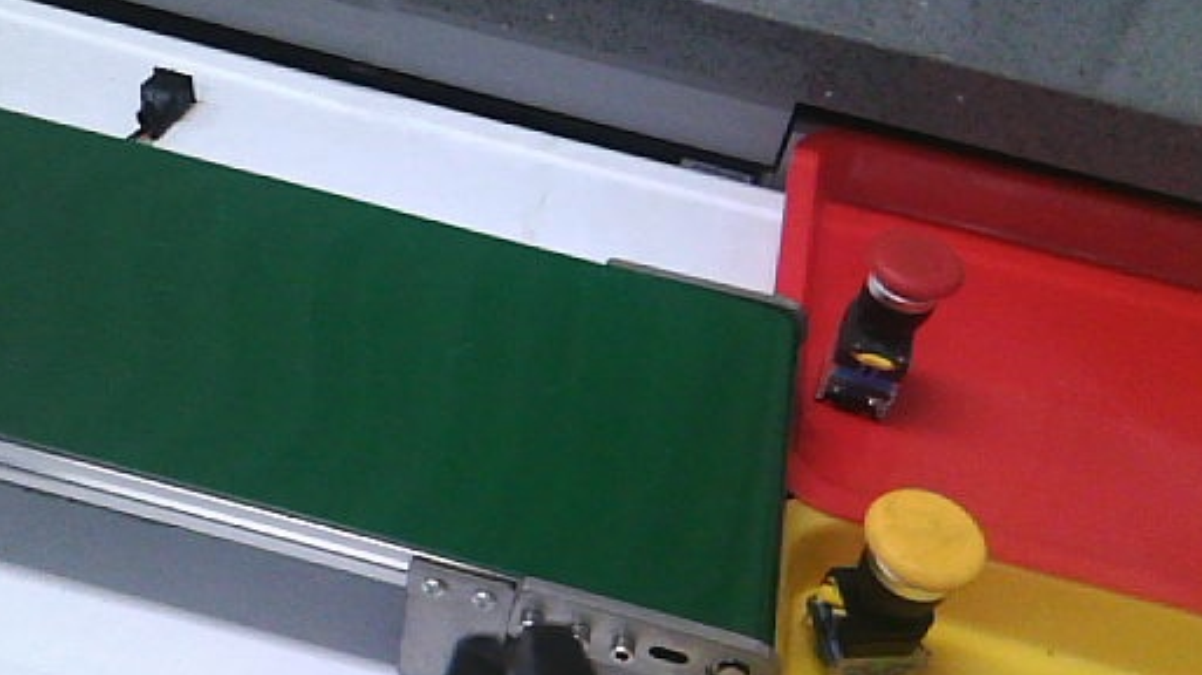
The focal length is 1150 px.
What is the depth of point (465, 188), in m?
0.575
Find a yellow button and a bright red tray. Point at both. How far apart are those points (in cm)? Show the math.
Yellow button: at (924, 540), depth ≈ 36.1 cm
Bright red tray: at (1086, 397), depth ≈ 52.3 cm
Difference across the image ≈ 13.8 cm
Depth difference = 52.3 - 36.1 = 16.2 cm
Total distance = sqrt(difference across the image^2 + depth difference^2) = sqrt(13.8^2 + 16.2^2) = 21.3 cm
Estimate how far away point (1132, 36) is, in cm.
56.4
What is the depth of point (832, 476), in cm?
47.3
